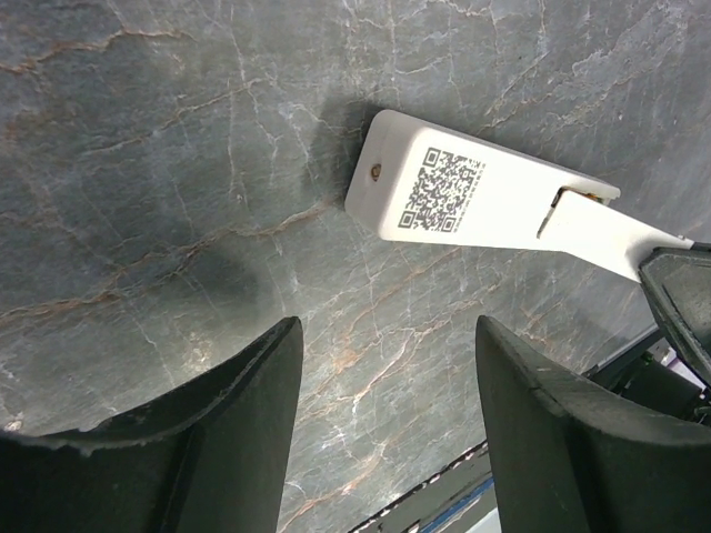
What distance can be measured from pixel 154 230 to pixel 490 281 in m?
0.158

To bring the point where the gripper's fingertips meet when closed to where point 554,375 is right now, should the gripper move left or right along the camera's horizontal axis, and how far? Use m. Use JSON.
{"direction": "right", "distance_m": 0.030}

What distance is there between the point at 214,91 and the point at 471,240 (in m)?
0.095

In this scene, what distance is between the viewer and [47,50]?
94 mm

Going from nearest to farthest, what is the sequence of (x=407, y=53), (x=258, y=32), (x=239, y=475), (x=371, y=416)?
(x=239, y=475), (x=258, y=32), (x=407, y=53), (x=371, y=416)

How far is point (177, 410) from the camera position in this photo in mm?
82

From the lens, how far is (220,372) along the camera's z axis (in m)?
0.102

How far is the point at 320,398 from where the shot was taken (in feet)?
0.640

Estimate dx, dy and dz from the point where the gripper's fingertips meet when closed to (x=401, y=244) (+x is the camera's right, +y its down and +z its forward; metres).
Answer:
(0.007, -0.027, 0.031)

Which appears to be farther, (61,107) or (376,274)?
(376,274)

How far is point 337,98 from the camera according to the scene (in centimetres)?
13.4

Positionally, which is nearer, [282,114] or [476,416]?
[282,114]

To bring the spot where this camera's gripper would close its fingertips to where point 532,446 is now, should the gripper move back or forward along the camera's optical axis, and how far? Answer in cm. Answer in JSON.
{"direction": "back", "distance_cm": 6.3}

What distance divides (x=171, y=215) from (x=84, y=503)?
0.083m

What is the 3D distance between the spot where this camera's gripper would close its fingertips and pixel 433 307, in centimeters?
6.7

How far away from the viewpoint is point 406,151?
13.1cm

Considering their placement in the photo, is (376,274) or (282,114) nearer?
(282,114)

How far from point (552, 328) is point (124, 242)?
26.7 cm

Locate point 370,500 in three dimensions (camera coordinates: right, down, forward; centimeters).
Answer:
(0.9, 13.1, 26.7)

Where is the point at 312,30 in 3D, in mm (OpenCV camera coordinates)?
(-11, -59, 121)

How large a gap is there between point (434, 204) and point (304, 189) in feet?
0.129

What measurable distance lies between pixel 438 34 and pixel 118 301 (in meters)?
0.117

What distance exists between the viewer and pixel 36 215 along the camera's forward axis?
0.350 feet

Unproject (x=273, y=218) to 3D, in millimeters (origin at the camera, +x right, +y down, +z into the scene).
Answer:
(-23, -14, 142)

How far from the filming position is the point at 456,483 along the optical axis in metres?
0.337

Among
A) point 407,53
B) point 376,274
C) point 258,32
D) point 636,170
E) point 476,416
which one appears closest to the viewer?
point 258,32

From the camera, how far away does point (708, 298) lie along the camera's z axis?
0.193m
